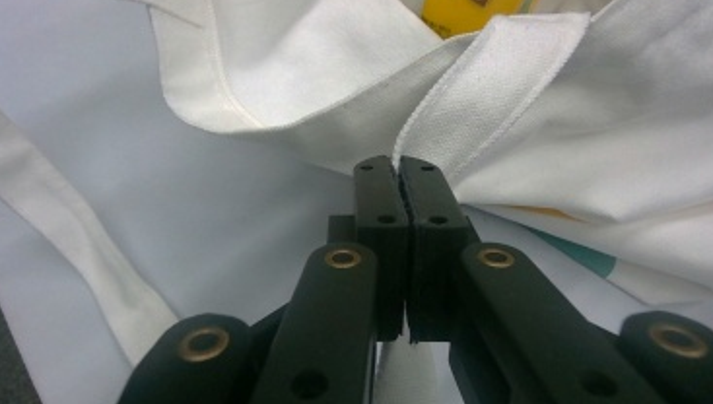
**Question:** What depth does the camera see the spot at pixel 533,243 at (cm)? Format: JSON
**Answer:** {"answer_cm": 22.1}

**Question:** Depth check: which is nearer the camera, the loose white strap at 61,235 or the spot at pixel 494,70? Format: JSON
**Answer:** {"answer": "spot at pixel 494,70"}

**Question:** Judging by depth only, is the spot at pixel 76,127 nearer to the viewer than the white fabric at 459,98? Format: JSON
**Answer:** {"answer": false}

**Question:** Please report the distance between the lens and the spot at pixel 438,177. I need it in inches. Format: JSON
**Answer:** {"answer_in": 4.1}

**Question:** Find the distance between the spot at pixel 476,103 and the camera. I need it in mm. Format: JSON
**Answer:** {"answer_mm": 115}

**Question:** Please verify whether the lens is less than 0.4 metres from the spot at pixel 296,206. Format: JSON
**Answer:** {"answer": true}

